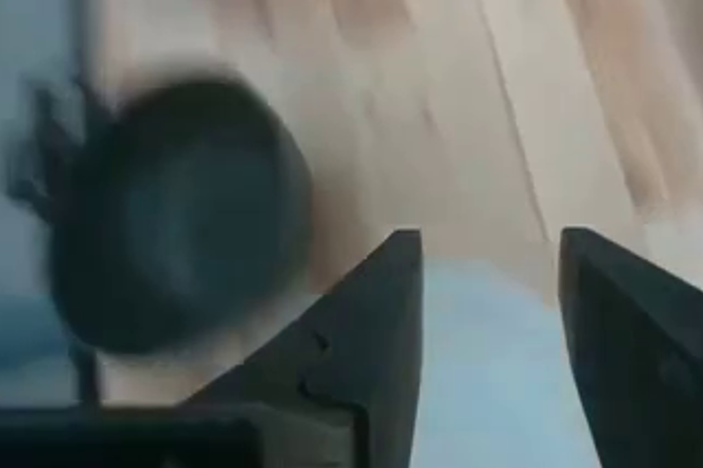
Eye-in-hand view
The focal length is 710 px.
- Looking at the image, is the black bowl at 183,218 situated on the gripper's left or right?
= left
- How far should I advance the hand so its fingertips are level with the black bowl at 183,218? Answer in cm. Leave out the unit.
= 26.8
